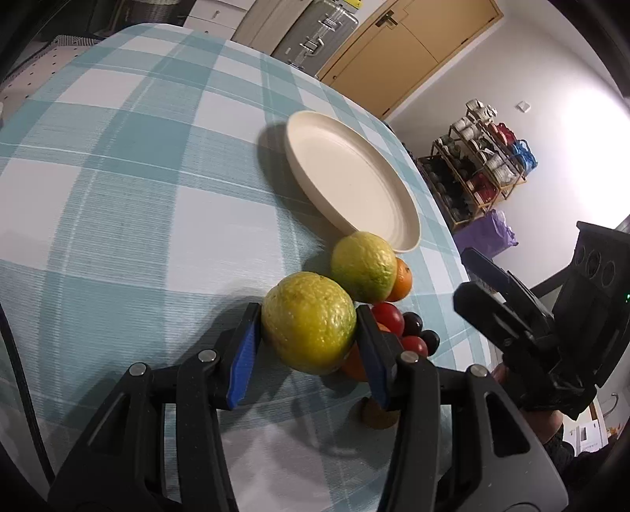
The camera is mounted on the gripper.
Camera-to-point at (229, 392) range?
Answer: 6.2 cm
Camera-to-yellow-green guava at (309, 321) range?
Answer: 9.4 cm
Camera-to-cream plate at (354, 173) range?
Answer: 28.2 cm
Camera-to-point at (465, 362) range?
Answer: 26.0 cm
Camera-to-point at (363, 135) range?
Answer: 41.0 cm
Camera-to-point at (352, 86) range?
Answer: 210.1 cm
For the point at (136, 268) and the point at (221, 140), which is farther from the camera?
Answer: the point at (221, 140)
